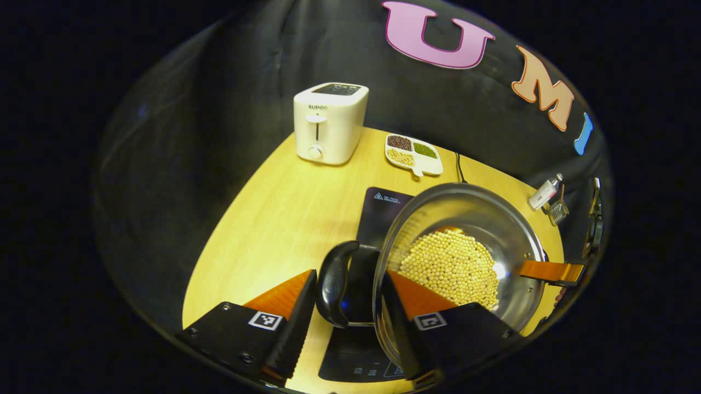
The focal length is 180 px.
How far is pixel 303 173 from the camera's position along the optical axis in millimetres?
344

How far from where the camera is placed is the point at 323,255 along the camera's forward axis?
23.8 cm

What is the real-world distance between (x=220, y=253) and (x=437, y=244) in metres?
0.31

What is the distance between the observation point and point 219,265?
0.625 ft

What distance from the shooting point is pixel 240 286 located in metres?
0.18

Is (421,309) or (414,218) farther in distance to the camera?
(414,218)

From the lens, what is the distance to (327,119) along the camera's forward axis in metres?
0.29

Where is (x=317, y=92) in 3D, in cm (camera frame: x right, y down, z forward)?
(-7.2, -26.8, 31.0)

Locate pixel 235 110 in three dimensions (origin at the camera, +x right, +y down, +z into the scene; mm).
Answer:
(-357, -316, 386)

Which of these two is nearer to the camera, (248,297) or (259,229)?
(248,297)

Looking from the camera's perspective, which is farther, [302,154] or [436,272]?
[302,154]

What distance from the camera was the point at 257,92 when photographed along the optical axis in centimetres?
41.8

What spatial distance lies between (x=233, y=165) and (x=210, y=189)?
12.4 cm

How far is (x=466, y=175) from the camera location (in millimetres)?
421

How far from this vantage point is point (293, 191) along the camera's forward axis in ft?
1.01

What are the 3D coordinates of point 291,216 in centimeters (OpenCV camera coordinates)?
(-9.6, 3.0, 27.1)

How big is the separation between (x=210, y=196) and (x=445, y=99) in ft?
2.64

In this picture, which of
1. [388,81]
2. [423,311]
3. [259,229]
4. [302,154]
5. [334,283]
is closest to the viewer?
[423,311]

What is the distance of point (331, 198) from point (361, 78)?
0.45m

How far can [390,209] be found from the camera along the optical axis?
247 mm

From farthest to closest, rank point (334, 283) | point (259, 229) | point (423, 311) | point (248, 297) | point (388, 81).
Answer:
point (388, 81) → point (259, 229) → point (248, 297) → point (334, 283) → point (423, 311)

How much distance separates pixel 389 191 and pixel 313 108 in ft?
0.71

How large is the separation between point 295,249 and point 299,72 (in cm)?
61.1
